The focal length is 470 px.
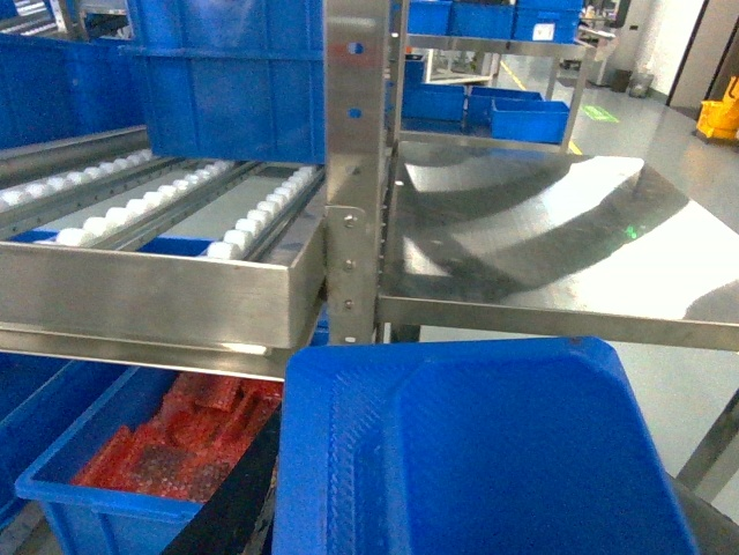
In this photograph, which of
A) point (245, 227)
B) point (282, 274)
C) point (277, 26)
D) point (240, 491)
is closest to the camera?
point (240, 491)

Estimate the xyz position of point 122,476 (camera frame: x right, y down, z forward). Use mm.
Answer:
(-377, 277, 683)

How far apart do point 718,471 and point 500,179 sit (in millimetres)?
587

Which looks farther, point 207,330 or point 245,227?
point 245,227

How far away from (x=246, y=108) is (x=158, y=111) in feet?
0.495

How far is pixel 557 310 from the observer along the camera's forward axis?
535 mm

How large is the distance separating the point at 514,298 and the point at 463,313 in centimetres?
6.4

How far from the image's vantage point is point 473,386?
0.064m

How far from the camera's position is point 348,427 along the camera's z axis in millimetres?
65

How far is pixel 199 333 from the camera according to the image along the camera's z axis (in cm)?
34.9

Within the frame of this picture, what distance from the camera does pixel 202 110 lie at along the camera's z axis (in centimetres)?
75.0

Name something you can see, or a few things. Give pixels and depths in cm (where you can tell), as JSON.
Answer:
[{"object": "blue bin", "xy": [69, 509], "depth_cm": 61.2}, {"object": "roller level", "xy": [232, 220]}]

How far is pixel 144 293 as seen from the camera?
337 millimetres

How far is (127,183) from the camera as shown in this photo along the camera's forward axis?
28.49 inches

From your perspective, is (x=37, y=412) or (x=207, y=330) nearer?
(x=207, y=330)

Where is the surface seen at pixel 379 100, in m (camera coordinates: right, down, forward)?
(0.000, -0.151, 0.373)

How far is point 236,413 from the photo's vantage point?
0.857 metres

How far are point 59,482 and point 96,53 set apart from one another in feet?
2.360
